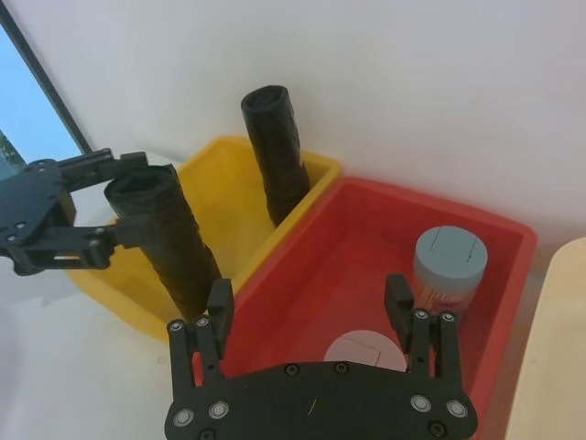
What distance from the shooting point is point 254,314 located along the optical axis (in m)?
0.293

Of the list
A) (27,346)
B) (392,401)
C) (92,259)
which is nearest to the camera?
(392,401)

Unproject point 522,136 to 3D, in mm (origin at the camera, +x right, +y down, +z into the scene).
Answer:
(170, -63, 266)

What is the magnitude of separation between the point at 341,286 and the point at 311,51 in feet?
0.723

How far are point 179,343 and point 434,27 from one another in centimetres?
25.9

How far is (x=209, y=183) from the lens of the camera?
0.454 meters

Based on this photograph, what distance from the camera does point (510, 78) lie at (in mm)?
245

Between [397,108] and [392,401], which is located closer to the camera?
[392,401]

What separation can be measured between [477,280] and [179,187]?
22.1 centimetres

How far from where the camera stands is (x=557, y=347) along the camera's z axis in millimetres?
282

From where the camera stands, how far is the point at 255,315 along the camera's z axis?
0.294 meters

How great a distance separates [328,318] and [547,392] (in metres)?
0.174

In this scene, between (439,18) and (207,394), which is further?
(439,18)

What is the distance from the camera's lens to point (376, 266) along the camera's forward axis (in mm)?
362

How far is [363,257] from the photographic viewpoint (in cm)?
37.2

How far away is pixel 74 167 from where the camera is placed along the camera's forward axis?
0.753 ft

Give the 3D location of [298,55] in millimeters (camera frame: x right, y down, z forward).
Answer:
(4, -153, 333)

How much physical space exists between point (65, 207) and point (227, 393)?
0.522ft

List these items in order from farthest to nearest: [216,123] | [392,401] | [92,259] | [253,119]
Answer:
[216,123] > [253,119] > [92,259] > [392,401]

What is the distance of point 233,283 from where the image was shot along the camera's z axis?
0.946ft

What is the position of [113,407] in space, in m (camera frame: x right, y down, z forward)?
(-0.156, 0.161, 0.307)

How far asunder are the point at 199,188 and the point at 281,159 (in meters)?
0.159

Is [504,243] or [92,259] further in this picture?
[504,243]
